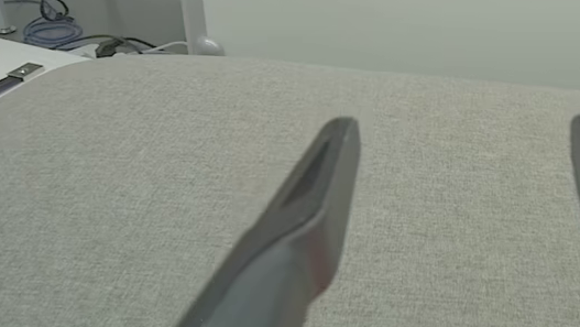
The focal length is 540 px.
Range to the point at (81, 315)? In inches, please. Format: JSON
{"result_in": 11.3}
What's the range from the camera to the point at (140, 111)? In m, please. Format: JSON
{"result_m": 0.423}
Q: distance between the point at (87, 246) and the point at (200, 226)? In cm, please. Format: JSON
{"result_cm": 5.5}
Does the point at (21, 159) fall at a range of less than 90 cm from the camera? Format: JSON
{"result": true}
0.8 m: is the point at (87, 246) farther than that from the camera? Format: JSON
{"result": false}
